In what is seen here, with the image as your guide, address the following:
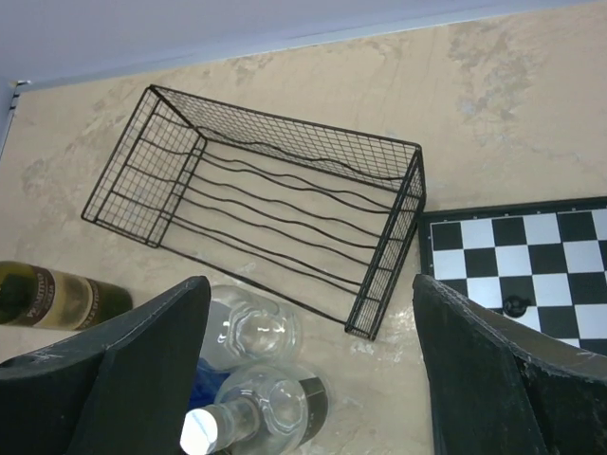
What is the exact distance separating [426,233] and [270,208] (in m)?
0.227

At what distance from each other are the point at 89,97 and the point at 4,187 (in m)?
0.240

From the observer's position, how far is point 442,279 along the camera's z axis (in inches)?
19.23

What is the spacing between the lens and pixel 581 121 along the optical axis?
1.686ft

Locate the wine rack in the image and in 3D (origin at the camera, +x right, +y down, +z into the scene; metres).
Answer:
(263, 223), at (-0.059, -0.006, 0.607)

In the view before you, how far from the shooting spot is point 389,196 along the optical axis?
1.840 feet

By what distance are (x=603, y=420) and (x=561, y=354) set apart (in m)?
0.022

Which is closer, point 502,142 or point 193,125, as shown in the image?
point 502,142

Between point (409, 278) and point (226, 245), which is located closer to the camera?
point (409, 278)

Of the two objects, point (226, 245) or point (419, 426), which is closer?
point (419, 426)

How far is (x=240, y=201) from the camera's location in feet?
2.066

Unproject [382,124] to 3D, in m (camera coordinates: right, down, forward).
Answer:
(0.115, -0.149, 0.597)

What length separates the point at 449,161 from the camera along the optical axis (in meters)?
0.551

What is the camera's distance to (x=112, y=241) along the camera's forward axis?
0.681 metres

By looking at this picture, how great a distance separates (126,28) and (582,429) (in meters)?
0.838

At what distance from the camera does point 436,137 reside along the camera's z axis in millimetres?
566

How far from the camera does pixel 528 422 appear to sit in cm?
8.1

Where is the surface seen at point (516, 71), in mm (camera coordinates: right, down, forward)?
(294, -215, 561)
